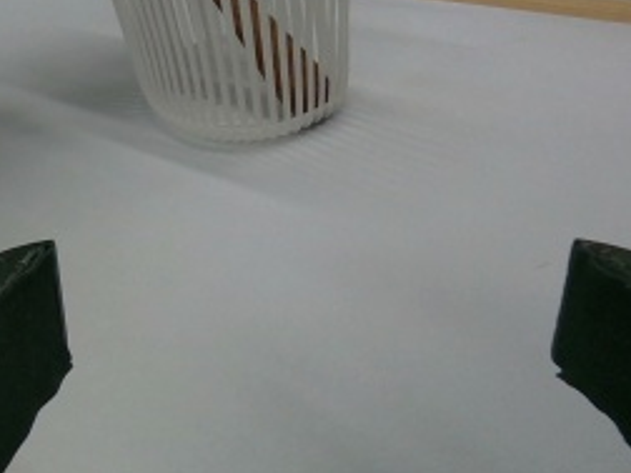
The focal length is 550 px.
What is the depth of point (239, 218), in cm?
23.7
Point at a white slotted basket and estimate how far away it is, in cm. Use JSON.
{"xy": [231, 11], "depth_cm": 23.0}
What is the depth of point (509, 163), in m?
0.242
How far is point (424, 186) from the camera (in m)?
0.238
